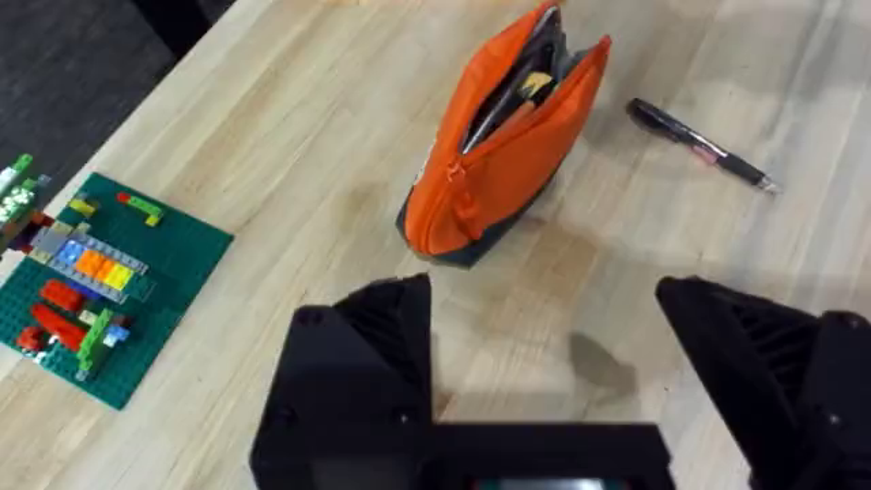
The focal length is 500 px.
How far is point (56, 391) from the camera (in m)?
0.394
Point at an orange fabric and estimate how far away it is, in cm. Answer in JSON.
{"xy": [477, 185], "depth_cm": 34.5}
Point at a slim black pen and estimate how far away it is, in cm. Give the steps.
Location: (648, 116)
Edges: (629, 105), (777, 191)
Apparent size = √((777 - 629)² + (191 - 105)²) = 171 px
True size ≈ 14.2 cm
Distance from the camera = focal length × true size / apparent size = 500 × 14.2 / 171 = 41.5 cm
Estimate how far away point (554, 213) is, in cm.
42.3
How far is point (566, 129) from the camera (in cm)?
36.4
